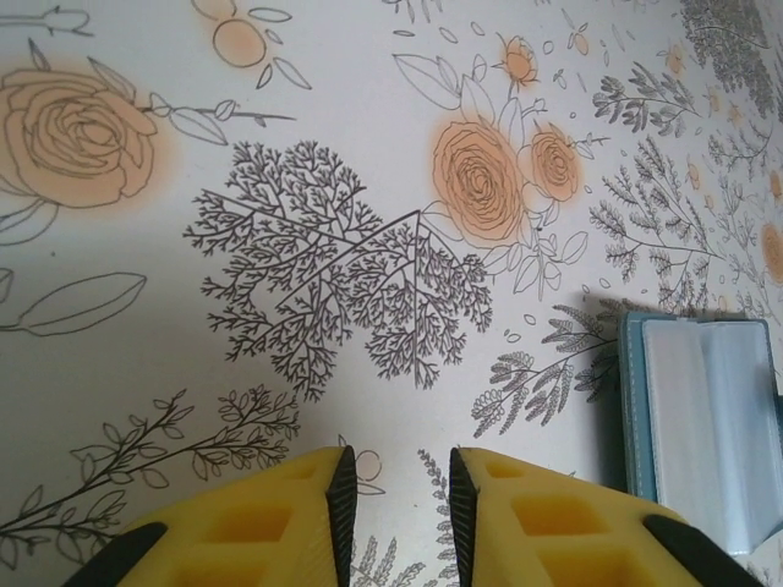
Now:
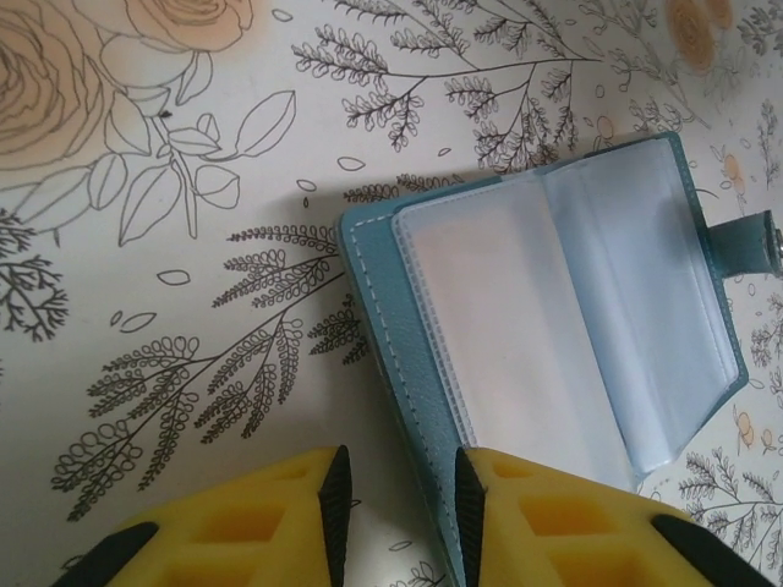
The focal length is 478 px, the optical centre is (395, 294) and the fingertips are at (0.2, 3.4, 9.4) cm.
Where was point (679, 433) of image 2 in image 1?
[756, 534]
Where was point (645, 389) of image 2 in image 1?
[737, 491]
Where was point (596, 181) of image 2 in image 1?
[725, 338]
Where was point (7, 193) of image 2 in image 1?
[481, 250]
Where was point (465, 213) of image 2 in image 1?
[667, 333]
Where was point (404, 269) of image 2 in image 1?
[644, 355]
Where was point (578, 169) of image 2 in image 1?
[717, 326]
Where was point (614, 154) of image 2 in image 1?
[735, 324]
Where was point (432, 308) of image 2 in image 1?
[652, 383]
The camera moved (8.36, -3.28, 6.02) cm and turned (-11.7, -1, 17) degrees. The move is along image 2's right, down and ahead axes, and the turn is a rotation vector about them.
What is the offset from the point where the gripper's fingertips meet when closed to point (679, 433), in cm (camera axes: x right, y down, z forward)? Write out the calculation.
Match in image 1: (756, 534)
Lens distortion: small
Without the rotation = (756, 534) rotated by (11.7, 1, -17) degrees = (787, 317)
Parallax in y = 317 − 433 = -116 px
Pixels from centre = 317 − 294 = 23 px
Depth = (focal length × move down − pixels from centre × move ahead) / parallax = (478 × (-3.28) − 23 × 6.02) / (-116) = (-1567.84 − 138.46) / (-116) = -1706.3 / (-116) = 14.7 cm
Right of the camera = (x − centre x) × depth / focal length = (679 − 395) × 14.7 / 478 = 8.7 cm
Down from the camera = (y − centre y) × depth / focal length = (433 − 294) × 14.7 / 478 = 4.3 cm
From the fingertips = (right, down, depth) − fingertips = (8.7, 4.3, 14.7) − (0.2, 3.4, 9.4) = (8.5, 0.9, 5.3) cm
Between the fingers? no
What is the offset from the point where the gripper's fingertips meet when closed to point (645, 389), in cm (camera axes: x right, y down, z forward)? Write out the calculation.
Match in image 1: (737, 491)
Lens distortion: small
Without the rotation = (737, 491) rotated by (11.7, 1, -17) degrees = (764, 283)
Parallax in x = 764 − 645 = 119 px
Pixels from centre = 764 − 395 = 369 px
Depth = (focal length × move right − pixels from centre × move ahead) / parallax = (478 × 8.36 − 369 × 6.02) / 119 = (3996.08 − 2221.38) / 119 = 1774.7 / 119 = 14.9 cm
Right of the camera = (x − centre x) × depth / focal length = (645 − 395) × 14.9 / 478 = 7.8 cm
Down from the camera = (y − centre y) × depth / focal length = (389 − 294) × 14.9 / 478 = 3.0 cm
From the fingertips = (right, down, depth) − fingertips = (7.8, 3.0, 14.9) − (0.2, 3.4, 9.4) = (7.6, -0.4, 5.5) cm
Between the fingers? no
